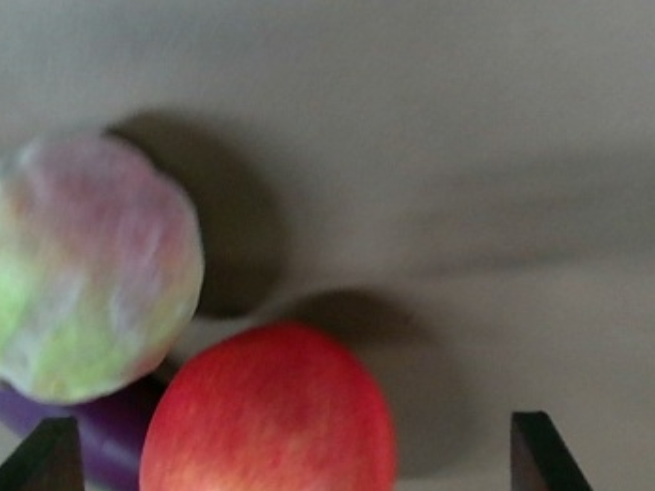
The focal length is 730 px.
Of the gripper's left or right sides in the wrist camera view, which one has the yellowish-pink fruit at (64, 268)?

left

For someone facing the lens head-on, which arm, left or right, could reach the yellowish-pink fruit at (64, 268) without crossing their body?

right

